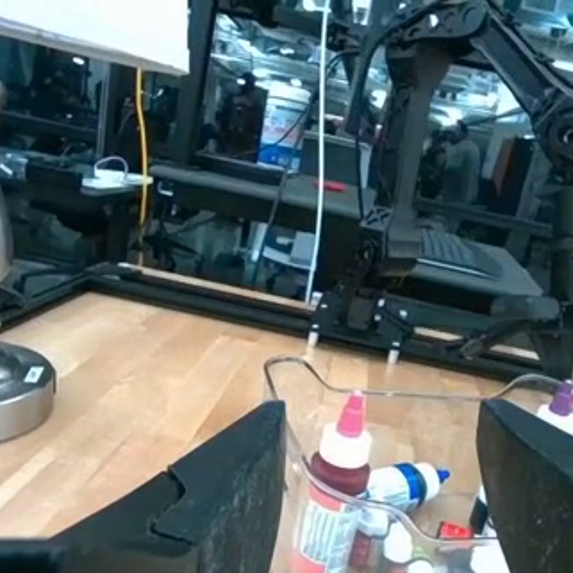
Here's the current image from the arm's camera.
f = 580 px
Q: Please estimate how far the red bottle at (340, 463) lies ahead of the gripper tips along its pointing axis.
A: 6.6 inches
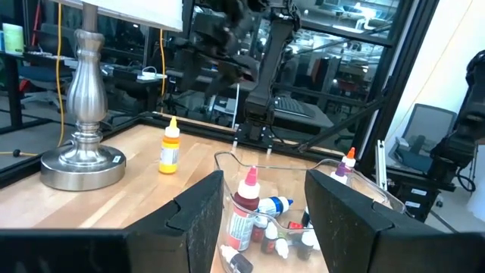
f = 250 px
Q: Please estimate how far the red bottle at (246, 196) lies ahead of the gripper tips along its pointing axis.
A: 6.4 inches
